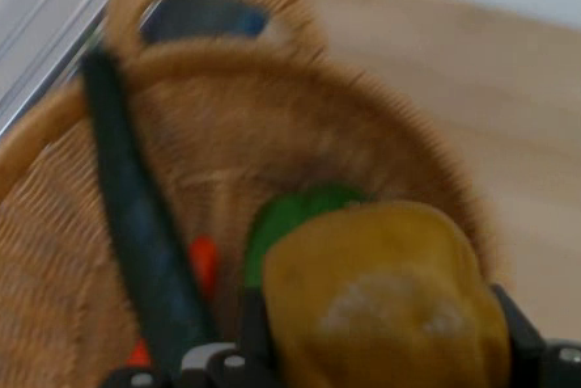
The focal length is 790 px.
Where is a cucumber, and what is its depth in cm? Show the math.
Position in the image: (145, 232)
Edge pixels: (106, 222), (165, 200)
Size in the image = √((165 − 106)² + (222 − 200)²) = 63 px
True size ≈ 3.1 cm
Depth = focal length × true size ÷ size in the image = 790 × 3.1 ÷ 63 = 38.9 cm
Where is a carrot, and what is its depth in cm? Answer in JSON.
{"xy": [206, 262], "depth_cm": 40.1}
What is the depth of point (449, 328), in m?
0.143
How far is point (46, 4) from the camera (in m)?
0.527
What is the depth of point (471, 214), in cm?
32.1
